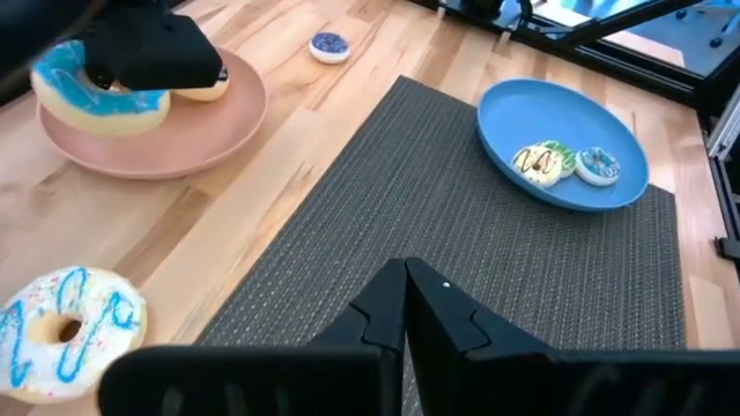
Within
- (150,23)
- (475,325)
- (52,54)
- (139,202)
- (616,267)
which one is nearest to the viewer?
(475,325)

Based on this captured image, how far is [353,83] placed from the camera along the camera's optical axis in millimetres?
459

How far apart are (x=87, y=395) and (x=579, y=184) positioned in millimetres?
469

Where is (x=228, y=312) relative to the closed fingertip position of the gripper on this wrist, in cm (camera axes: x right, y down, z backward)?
(-11.7, 5.5, -16.7)

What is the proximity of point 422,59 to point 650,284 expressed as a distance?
15.03 inches

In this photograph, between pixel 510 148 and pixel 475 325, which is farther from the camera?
pixel 510 148

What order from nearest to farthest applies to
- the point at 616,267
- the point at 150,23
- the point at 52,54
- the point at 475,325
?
1. the point at 475,325
2. the point at 150,23
3. the point at 52,54
4. the point at 616,267

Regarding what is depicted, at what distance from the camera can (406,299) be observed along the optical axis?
0.083 m

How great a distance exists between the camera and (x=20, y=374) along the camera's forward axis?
0.690 ft

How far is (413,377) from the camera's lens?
27.2 centimetres

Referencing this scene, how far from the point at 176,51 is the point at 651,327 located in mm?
428

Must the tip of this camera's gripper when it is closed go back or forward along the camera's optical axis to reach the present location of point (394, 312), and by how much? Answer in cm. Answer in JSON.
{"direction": "back", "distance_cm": 3.8}

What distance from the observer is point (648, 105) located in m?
0.556

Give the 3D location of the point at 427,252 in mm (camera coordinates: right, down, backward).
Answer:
(49, 36, -336)

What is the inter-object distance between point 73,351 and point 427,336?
24.4cm

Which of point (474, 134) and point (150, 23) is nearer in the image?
point (150, 23)

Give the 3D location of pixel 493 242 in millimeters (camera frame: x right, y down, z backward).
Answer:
(114, 28, -354)

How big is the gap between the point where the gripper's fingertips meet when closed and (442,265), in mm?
228

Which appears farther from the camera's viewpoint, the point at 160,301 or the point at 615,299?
the point at 615,299

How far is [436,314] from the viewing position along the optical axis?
71mm

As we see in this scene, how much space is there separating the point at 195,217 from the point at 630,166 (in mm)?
462

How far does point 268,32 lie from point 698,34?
11.652ft

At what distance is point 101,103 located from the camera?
0.261m

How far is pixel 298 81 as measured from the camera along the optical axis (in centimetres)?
44.4

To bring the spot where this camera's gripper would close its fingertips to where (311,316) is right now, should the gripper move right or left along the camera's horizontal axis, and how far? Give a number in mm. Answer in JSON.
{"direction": "left", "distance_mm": 57}

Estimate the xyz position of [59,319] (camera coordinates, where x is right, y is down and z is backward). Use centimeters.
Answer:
(-20.0, 6.8, -23.7)

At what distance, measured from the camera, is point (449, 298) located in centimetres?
7.8
